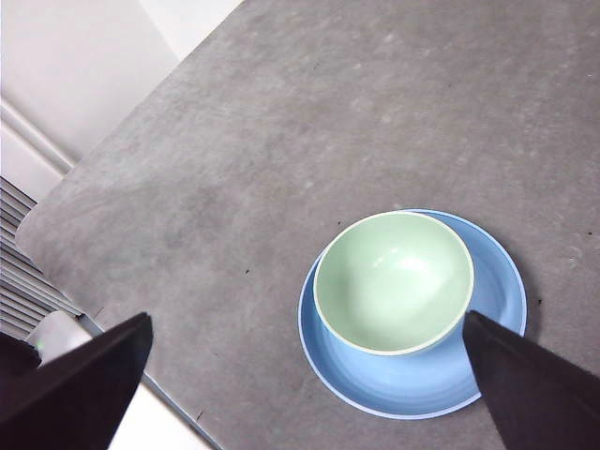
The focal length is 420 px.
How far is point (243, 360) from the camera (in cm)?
42.9
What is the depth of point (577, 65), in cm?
49.0
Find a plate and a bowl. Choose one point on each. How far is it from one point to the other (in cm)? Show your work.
Plate: pixel (429, 383), depth ≈ 35.2 cm
Bowl: pixel (395, 277), depth ≈ 41.7 cm
Difference in the image plane ≈ 8.2 cm
Depth difference = 41.7 − 35.2 = 6.5 cm
Distance = √(difference in the image plane² + depth difference²) = √(8.2² + 6.5²) = 10.5 cm
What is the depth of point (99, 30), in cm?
121.6
